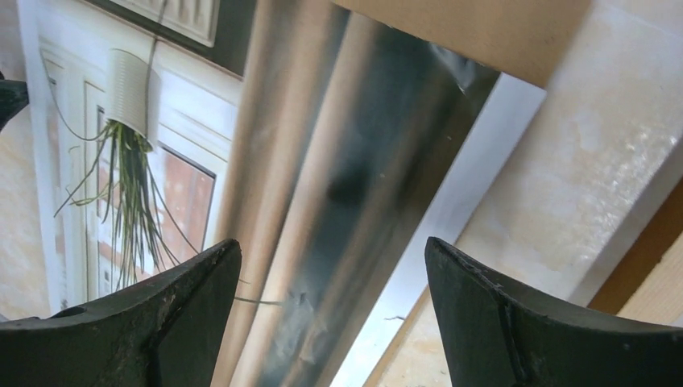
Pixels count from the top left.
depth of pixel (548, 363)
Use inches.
about 2.5 inches
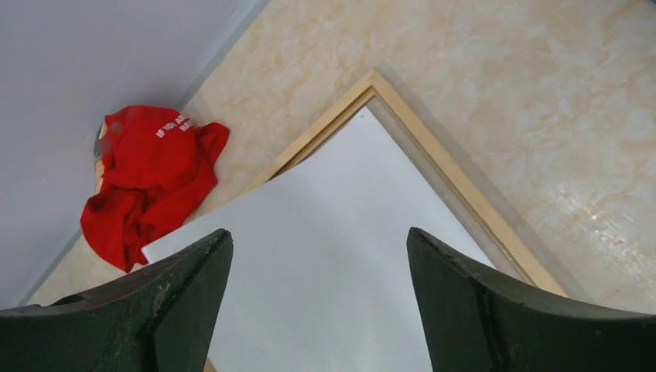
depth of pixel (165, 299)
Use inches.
about 3.4 inches
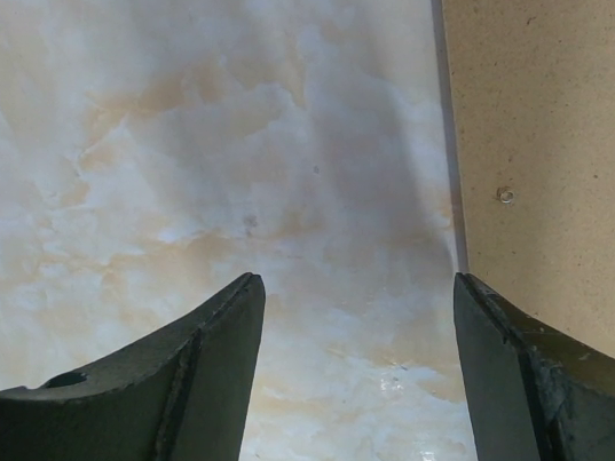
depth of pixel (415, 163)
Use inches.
about 5.6 inches
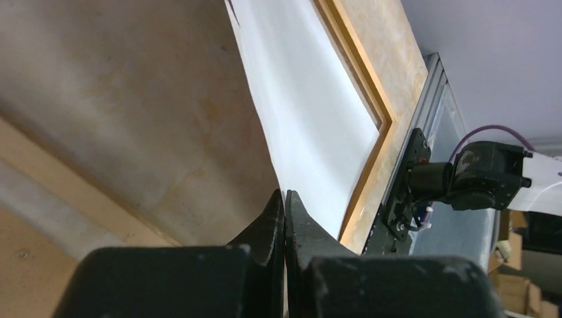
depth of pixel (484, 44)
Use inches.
about 21.9 inches
